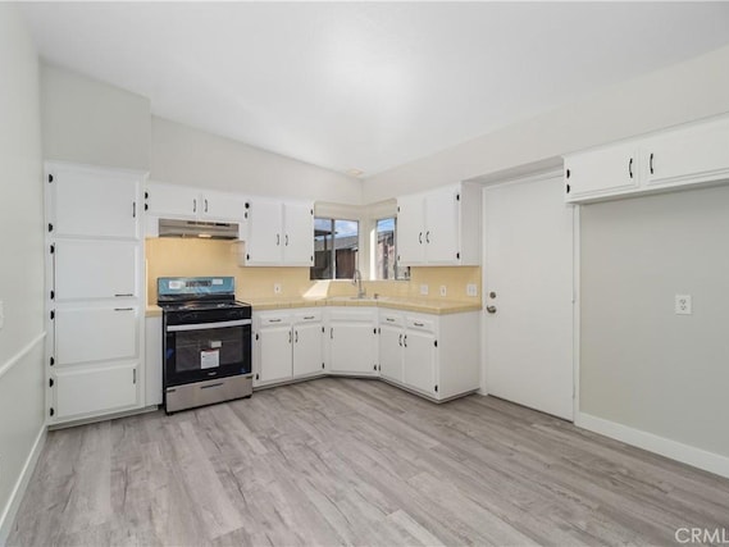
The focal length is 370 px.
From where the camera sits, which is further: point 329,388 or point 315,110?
point 329,388

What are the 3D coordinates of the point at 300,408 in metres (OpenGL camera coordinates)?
(-0.60, -1.26, -3.46)

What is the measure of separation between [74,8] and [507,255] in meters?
3.80

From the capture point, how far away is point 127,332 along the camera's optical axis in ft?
10.5

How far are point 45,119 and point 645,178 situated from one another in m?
4.44

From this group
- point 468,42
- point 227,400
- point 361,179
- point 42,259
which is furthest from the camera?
point 361,179

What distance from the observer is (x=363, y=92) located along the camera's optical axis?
2.98 meters

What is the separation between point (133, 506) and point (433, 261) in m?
3.16

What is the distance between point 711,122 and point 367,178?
11.5 ft

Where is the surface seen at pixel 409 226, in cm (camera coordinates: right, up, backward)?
(51, 55, -429)

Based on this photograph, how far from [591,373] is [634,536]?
1.39 m

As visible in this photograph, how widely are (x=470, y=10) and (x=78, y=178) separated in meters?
3.16

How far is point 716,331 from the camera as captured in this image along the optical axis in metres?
2.42

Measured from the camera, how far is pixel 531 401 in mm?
3497

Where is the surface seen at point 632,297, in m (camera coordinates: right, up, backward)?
(1.98, -0.18, -2.80)

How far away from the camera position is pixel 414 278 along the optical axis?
4.62 metres

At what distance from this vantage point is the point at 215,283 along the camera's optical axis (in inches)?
159

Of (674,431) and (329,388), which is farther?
(329,388)

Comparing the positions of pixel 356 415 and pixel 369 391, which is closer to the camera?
pixel 356 415

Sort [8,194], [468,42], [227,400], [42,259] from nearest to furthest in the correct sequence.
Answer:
1. [8,194]
2. [468,42]
3. [42,259]
4. [227,400]

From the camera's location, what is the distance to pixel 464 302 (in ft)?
12.8

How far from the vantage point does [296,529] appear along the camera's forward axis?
186 cm

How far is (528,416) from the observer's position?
3313 mm
